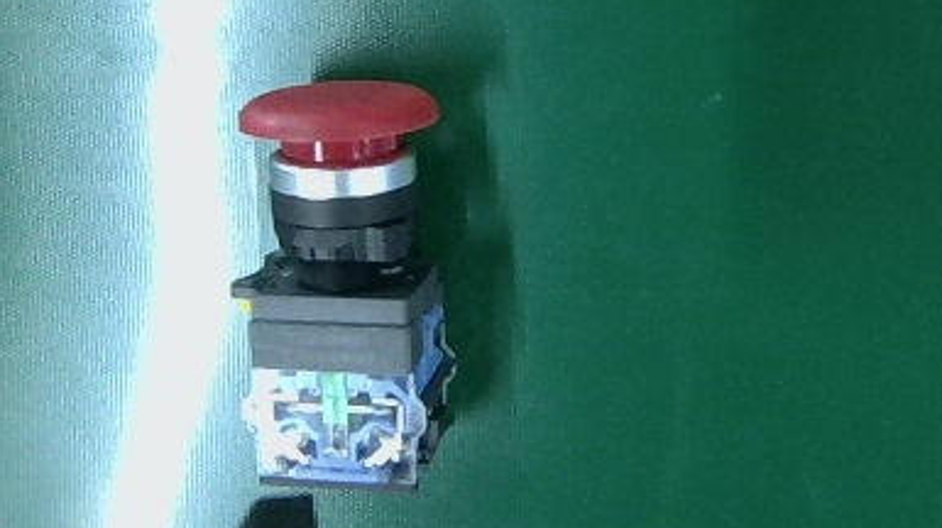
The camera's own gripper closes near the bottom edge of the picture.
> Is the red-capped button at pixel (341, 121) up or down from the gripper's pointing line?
Move up.
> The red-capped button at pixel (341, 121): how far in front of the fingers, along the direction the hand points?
0.069 meters.
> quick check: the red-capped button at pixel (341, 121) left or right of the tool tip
Easy: left.
